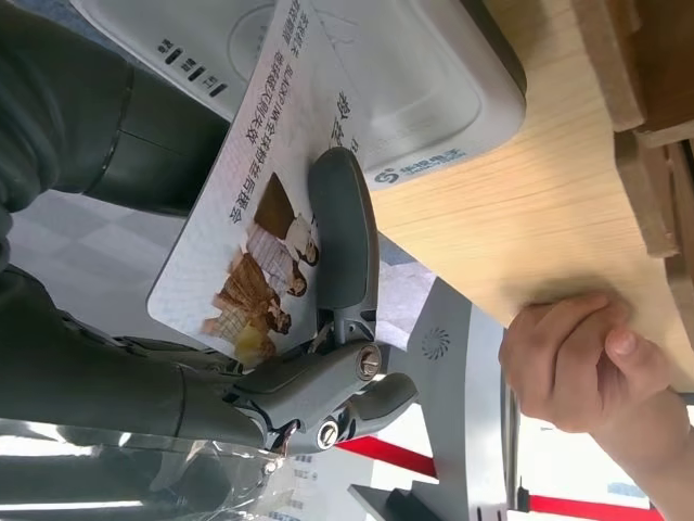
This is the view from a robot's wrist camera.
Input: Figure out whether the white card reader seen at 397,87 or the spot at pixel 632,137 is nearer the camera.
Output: Measured from the camera, the closer of the spot at pixel 632,137 and the white card reader seen at 397,87 is the spot at pixel 632,137.
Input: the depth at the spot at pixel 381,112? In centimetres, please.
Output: The range from the camera to the spot at pixel 381,112 is 14.7 cm.
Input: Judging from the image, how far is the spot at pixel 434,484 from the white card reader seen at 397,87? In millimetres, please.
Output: The direct distance between the spot at pixel 434,484 and the white card reader seen at 397,87 works out to 1192 mm.
